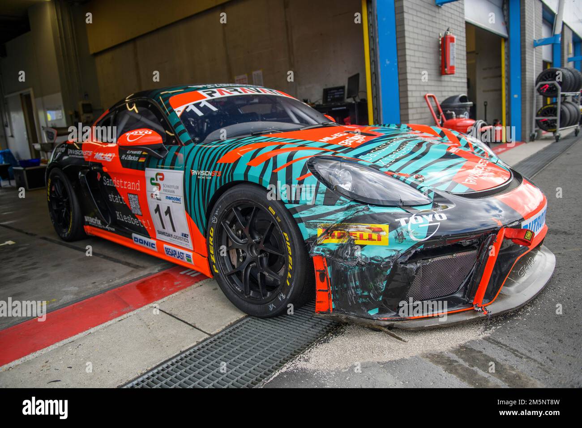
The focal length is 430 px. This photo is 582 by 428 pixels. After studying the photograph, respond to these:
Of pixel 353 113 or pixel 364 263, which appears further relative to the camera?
pixel 353 113

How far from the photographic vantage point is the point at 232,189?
7.71 ft

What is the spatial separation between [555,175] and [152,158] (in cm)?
538

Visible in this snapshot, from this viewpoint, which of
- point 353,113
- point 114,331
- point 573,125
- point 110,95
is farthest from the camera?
point 110,95

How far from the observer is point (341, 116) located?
332 inches

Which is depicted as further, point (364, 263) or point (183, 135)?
point (183, 135)

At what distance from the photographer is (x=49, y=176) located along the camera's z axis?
4270mm

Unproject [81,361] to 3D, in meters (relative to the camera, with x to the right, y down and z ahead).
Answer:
(-1.00, 0.71, 2.05)

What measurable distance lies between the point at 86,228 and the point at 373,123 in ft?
13.6

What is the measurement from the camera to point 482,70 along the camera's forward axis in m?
14.2

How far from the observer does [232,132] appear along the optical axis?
282cm

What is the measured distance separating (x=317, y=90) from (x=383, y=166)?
774cm

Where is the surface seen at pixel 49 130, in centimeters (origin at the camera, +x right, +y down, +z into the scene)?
(-528, -182, 941)

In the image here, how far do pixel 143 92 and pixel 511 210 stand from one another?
8.92 feet

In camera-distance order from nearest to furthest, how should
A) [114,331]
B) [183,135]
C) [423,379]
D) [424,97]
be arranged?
[423,379]
[114,331]
[183,135]
[424,97]

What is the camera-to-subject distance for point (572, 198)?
445cm

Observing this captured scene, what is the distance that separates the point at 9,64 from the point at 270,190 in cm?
1853

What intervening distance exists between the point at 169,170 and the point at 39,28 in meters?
14.0

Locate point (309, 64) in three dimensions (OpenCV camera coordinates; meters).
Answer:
(0.40, -3.29, 9.49)

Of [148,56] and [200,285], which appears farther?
[148,56]

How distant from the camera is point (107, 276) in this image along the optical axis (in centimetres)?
327

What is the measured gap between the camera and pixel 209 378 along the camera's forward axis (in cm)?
185

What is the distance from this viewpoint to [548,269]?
2.43m
